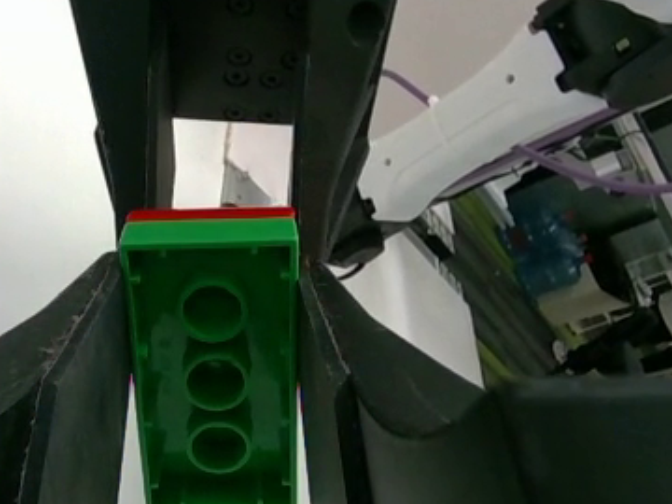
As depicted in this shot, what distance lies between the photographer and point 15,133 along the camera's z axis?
0.500 metres

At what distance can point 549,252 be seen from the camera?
4797 mm

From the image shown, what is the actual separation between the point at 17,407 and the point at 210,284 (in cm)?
5.9

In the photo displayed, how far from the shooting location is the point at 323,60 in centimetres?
15.7

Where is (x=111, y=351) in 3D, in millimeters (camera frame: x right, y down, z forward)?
(-37, 16, 117)

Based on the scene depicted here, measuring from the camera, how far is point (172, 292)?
0.133 m

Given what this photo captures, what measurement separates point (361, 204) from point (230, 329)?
472 millimetres

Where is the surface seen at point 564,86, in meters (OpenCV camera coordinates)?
(0.147, -0.108, 0.487)

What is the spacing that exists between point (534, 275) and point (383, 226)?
4.374 m

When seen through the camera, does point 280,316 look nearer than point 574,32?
Yes

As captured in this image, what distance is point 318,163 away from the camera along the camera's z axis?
0.163 metres

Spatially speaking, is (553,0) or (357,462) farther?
(553,0)

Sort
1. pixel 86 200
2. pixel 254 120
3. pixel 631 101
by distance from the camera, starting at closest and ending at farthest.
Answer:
pixel 254 120, pixel 631 101, pixel 86 200

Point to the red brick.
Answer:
[210,215]

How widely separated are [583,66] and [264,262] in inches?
15.65

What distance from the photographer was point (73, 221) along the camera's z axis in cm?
52.1

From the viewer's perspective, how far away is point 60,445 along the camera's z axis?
85 millimetres

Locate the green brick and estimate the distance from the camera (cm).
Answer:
[213, 387], 14.2 cm

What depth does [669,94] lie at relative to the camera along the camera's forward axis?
476mm
